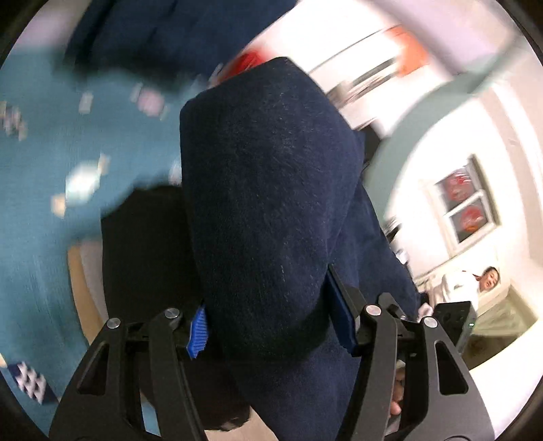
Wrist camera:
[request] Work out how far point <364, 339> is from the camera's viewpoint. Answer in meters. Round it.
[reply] 0.07
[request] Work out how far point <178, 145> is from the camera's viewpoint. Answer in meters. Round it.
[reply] 0.60
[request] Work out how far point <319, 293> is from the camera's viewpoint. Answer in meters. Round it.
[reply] 0.10
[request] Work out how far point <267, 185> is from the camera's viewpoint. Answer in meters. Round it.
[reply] 0.11
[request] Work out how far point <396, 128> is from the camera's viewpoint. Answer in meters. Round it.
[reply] 0.49
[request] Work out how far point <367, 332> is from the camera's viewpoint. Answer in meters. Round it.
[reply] 0.07
